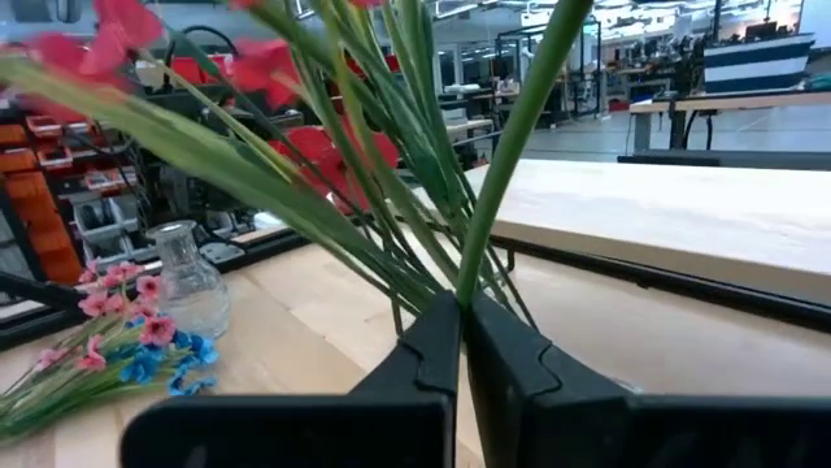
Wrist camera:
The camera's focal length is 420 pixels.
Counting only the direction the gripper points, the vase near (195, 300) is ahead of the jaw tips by 12.3 in.
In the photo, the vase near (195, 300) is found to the left of the gripper.
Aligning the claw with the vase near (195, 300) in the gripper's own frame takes 10.1 in to the left and 6.9 in down.
